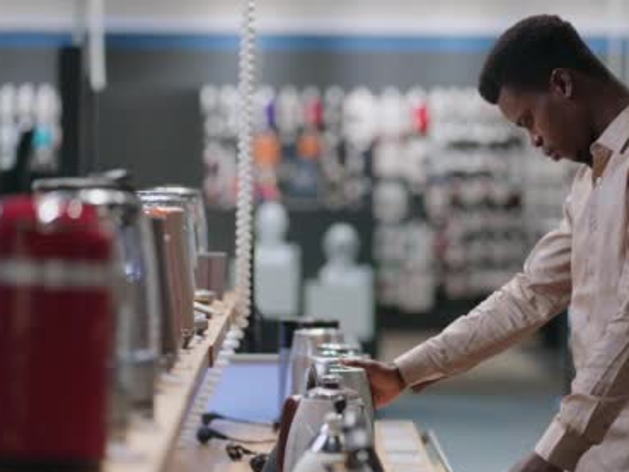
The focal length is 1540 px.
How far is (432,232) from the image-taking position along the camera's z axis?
13.4 m

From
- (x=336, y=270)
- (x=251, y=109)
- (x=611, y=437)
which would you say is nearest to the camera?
(x=611, y=437)

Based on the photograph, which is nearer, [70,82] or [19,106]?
[70,82]

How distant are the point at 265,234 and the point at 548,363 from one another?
3209 millimetres

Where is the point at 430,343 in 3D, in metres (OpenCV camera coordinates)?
(0.26, 0.24, 3.39)

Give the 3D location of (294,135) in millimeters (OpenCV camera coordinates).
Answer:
(-176, -866, 13290)

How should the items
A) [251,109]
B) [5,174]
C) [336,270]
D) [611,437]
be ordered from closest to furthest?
[611,437] → [251,109] → [5,174] → [336,270]

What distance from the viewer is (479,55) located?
13241mm

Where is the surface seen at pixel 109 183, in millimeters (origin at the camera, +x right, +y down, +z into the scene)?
(-277, -72, 2101)

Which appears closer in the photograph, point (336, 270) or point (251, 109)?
point (251, 109)

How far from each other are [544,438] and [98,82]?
7.01 m

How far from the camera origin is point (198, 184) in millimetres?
8159

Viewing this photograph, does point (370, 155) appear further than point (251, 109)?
Yes

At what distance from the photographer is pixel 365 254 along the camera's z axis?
454 inches

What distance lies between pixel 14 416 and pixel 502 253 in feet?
40.3

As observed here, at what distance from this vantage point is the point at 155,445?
63.6 inches

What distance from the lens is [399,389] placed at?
336 centimetres

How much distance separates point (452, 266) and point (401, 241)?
55cm

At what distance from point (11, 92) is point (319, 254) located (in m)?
3.23

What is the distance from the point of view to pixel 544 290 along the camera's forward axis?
11.2 ft

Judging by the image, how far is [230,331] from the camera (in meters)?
3.97

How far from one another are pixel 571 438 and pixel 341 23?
10788 millimetres

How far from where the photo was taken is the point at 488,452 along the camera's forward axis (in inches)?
350
